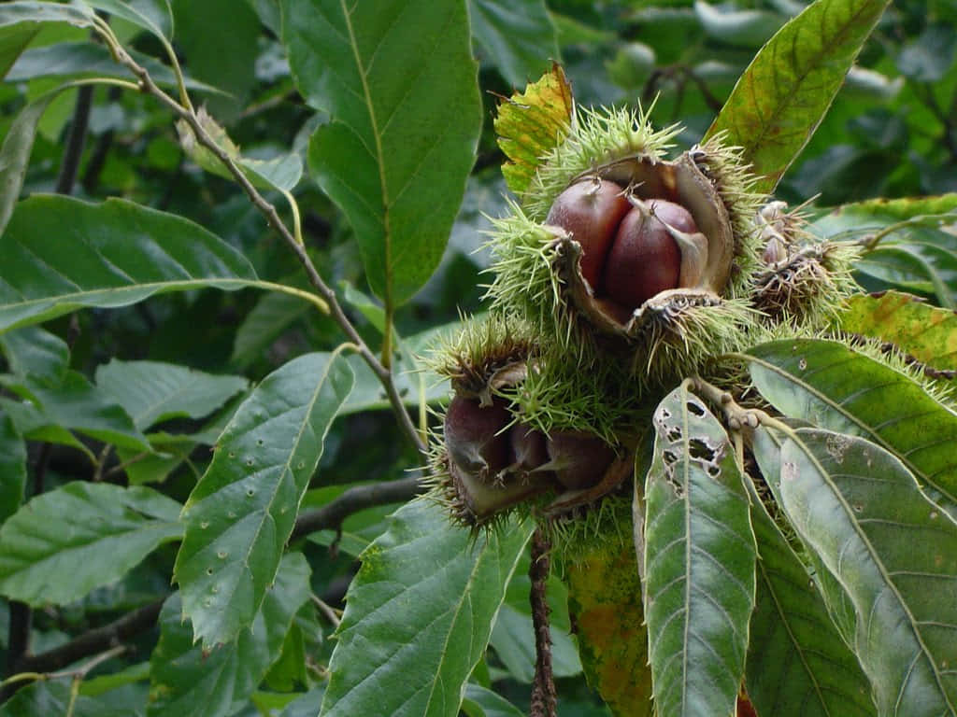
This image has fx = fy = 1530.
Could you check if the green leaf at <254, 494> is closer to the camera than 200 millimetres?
No.

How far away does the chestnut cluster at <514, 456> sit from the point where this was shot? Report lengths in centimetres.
Approx. 32.8 centimetres.

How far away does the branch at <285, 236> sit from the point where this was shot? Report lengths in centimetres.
Approx. 39.3 centimetres.

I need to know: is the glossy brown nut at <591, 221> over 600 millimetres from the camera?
No.

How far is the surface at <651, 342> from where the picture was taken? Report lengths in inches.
Approx. 12.2 inches.

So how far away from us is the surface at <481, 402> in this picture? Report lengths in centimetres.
Approx. 33.0 centimetres.

